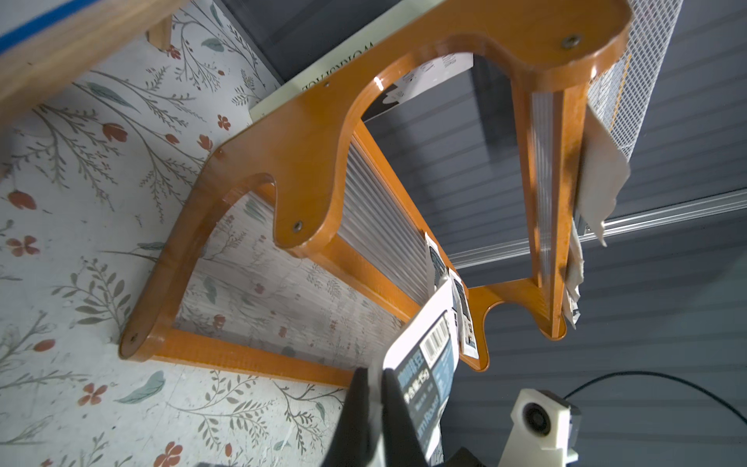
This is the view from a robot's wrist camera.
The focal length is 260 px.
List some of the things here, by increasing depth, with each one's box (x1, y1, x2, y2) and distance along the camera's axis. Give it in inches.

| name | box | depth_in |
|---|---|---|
| torn paper | [576, 107, 630, 246] | 5.2 |
| orange wooden shelf rack | [120, 0, 631, 386] | 6.8 |
| white camera | [498, 389, 581, 467] | 7.8 |
| torn paper | [565, 228, 584, 302] | 9.4 |
| book | [249, 0, 443, 122] | 10.4 |
| white metal mesh | [589, 0, 682, 158] | 14.2 |

